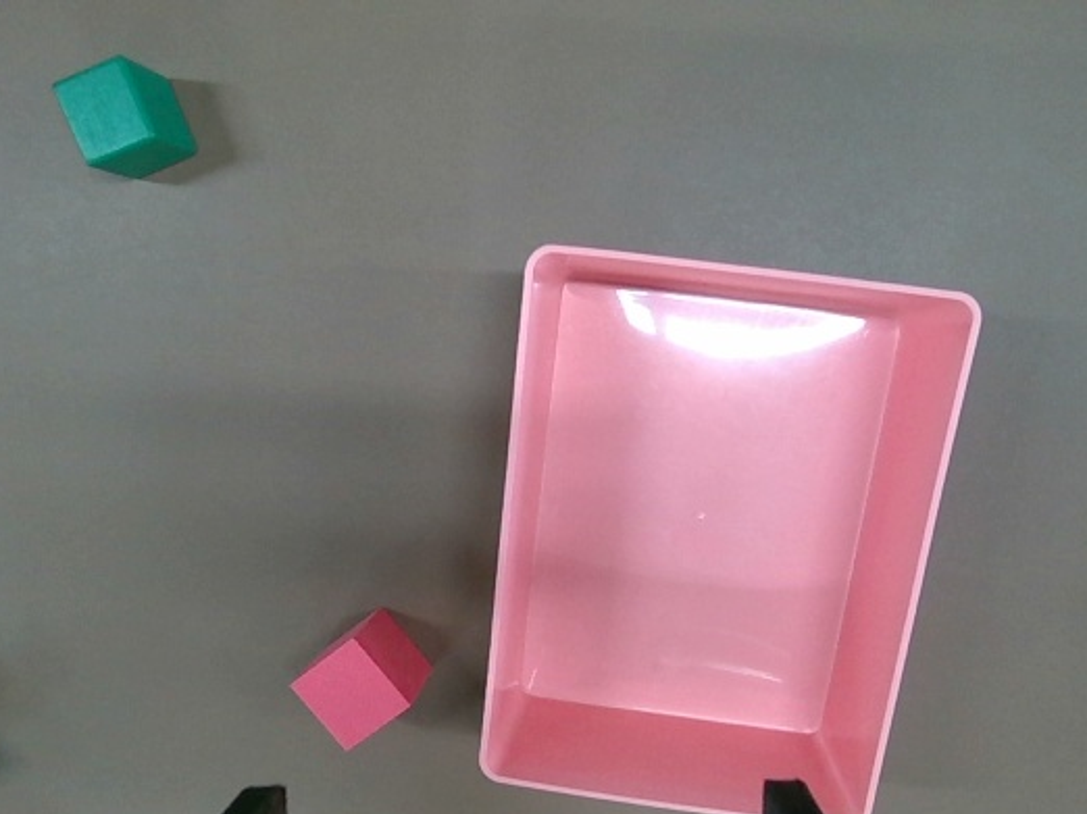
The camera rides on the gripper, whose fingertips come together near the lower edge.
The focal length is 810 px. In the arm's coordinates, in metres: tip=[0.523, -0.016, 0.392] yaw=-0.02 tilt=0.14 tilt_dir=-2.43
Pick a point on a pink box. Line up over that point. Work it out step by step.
Pink box: pixel (734, 431)
Where the gripper would land: (617, 470)
Error right in the picture ≈ 0.077 m
Error up in the picture ≈ 0.027 m
Picture right, in the arm's axes = (cos(yaw), sin(yaw)) = (cos(-0.02), sin(-0.02)) = (1.000, -0.020)
Picture up, in the arm's axes = (-sin(yaw), cos(yaw)) = (0.020, 1.000)
Move = error right × picture right + error up × picture up = 0.077 × (1.000, -0.020) + 0.027 × (0.020, 1.000) = (0.078, 0.025) m
New position = tip + move = (0.523, -0.016) + (0.078, 0.025) = (0.601, 0.009) m
Length of the move = √(0.078² + 0.025²) = 0.082 m
Already lined up (within 0.02 m)? 0.082 ≥ 0.02, so no
